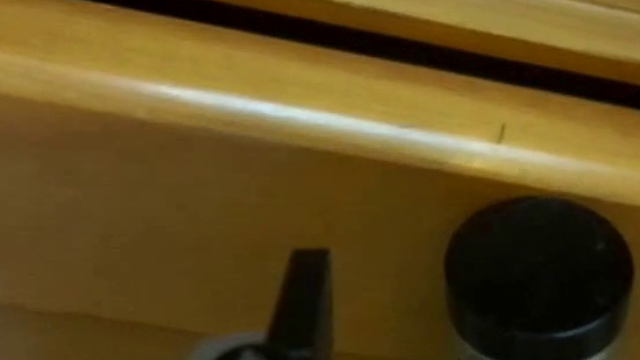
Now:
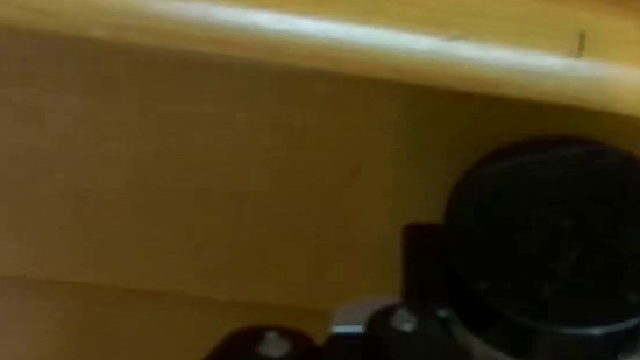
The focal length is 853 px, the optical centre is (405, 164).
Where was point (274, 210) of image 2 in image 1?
[261, 256]
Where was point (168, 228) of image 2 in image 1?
[174, 270]
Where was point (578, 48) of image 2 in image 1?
[499, 137]
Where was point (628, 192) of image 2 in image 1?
[533, 244]
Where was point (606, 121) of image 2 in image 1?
[520, 192]
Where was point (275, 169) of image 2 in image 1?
[264, 223]
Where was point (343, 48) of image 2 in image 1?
[322, 130]
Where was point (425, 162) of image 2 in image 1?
[382, 220]
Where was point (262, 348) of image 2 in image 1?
on the gripper
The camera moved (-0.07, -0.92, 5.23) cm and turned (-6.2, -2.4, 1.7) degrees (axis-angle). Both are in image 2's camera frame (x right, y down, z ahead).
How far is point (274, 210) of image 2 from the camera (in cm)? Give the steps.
Match in image 1: (261, 256)
Lens distortion: small
Corrected for the turn = (261, 256) rotated by (6.2, 2.4, -1.7) degrees = (300, 167)
Parallax in y = 167 − 210 = -43 px
Pixels from centre = 167 − 164 = 3 px
Depth = (focal length × move down − pixels from centre × move ahead) ÷ parallax = (853 × (-0.92) − 3 × 5.23) ÷ (-43) = (-784.76 − 15.69) ÷ (-43) = -800.45 ÷ (-43) = 18.6 cm
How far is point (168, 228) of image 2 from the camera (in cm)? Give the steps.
Match in image 1: (174, 270)
Lens distortion: small
Corrected for the turn = (174, 270) rotated by (6.2, 2.4, -1.7) degrees = (215, 183)
Parallax in x = 215 − 168 = 47 px
Pixels from centre = 215 − 405 = -190 px
Depth = (focal length × move right − pixels from centre × move ahead) ÷ parallax = (853 × (-0.07) − (-190) × 5.23) ÷ 47 = (-59.71 − (-993.7)) ÷ 47 = 933.99 ÷ 47 = 19.9 cm
